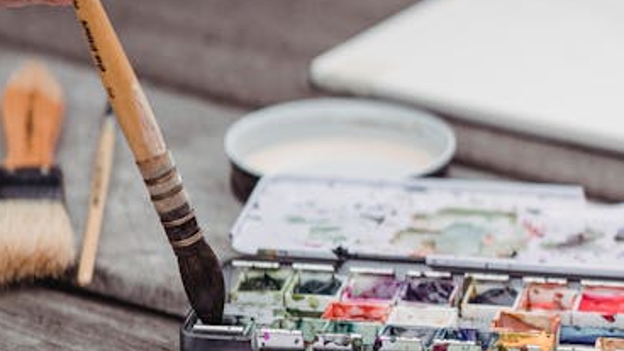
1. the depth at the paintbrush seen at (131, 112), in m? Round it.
The depth is 0.79 metres.
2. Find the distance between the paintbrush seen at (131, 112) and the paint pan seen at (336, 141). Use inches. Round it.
Somewhere around 8 inches.
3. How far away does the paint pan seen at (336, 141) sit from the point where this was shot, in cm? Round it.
Roughly 100 centimetres from the viewpoint.
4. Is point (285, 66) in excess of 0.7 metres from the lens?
Yes
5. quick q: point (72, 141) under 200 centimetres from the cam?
Yes
